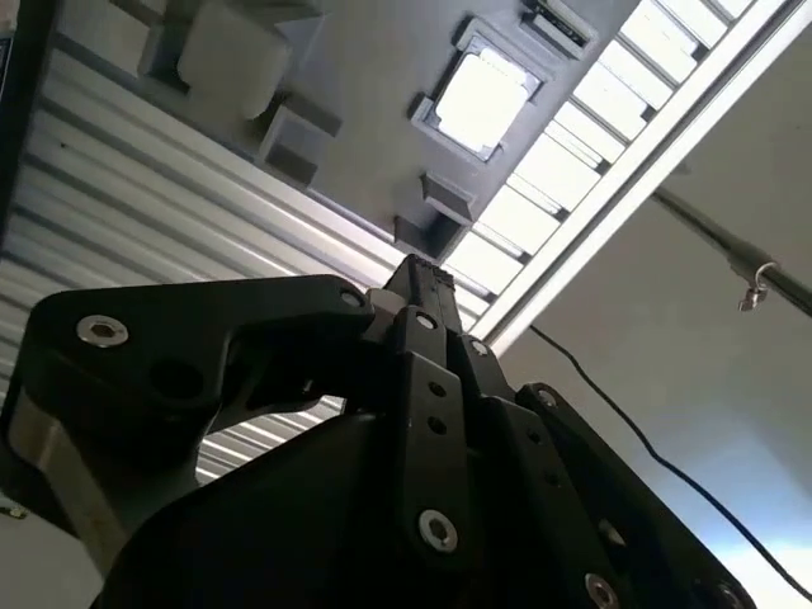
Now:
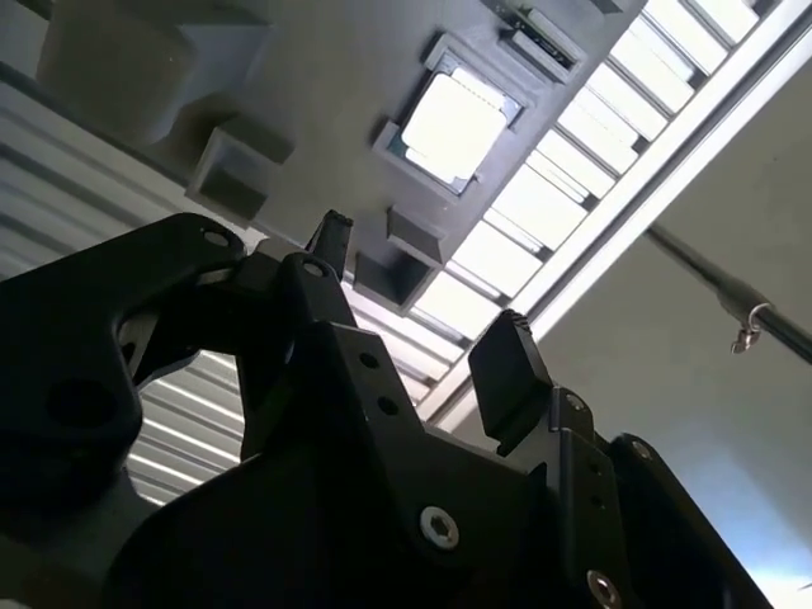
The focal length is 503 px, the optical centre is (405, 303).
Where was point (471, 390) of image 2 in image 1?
[496, 340]
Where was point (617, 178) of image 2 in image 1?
[627, 144]
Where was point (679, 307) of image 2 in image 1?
[698, 280]
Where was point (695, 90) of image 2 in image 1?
[698, 62]
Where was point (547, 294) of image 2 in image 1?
[563, 254]
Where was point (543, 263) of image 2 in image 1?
[561, 223]
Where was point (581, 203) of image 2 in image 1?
[595, 168]
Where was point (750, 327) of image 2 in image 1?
[757, 286]
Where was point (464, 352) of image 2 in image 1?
[489, 306]
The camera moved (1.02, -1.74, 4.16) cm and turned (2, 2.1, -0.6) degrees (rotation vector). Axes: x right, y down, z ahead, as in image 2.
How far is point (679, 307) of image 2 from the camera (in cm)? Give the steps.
Match in image 1: (698, 280)
Lens distortion: small
Without the rotation = (698, 280) rotated by (-2, -2.1, 0.6) degrees = (674, 301)
Shift in y = 301 - 307 = -6 px, too small to triangulate
Estimated depth ≈ 132.6 cm
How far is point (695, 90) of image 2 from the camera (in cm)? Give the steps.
Match in image 1: (698, 62)
Lens distortion: small
Without the rotation = (698, 62) rotated by (-2, -2.1, 0.6) degrees = (672, 91)
Shift in x = 672 - 695 = -23 px
Pixels from centre = 672 - 405 = 267 px
Depth = (focal length · move right - pixels from centre · move ahead) / shift = (503 · 1.02 - 267 · 4.16) / (-23) = (513.06 - 1110.72) / (-23) = -597.66 / (-23) = 26.0 cm
